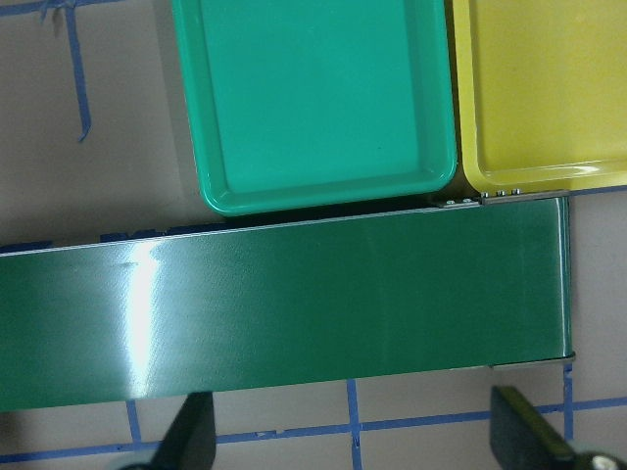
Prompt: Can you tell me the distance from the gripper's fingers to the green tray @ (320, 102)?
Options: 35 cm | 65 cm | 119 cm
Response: 35 cm

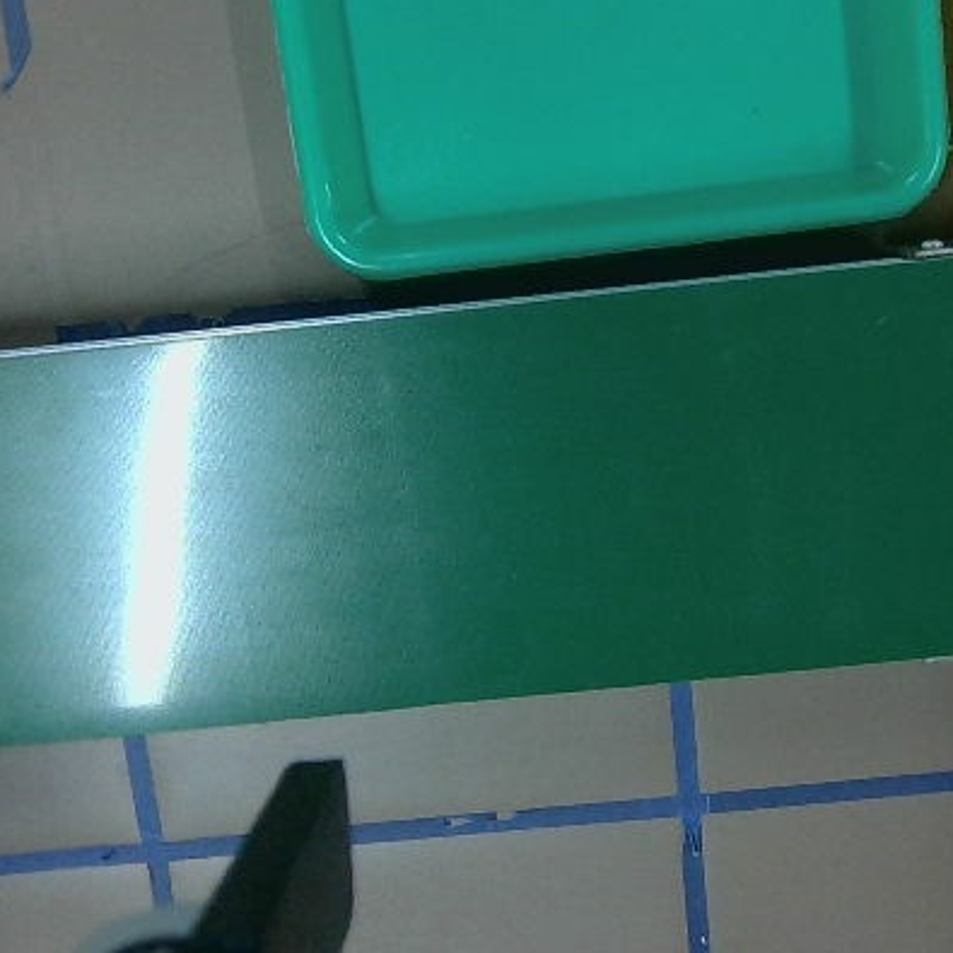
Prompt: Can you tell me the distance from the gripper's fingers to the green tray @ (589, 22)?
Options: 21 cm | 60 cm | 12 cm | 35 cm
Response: 35 cm

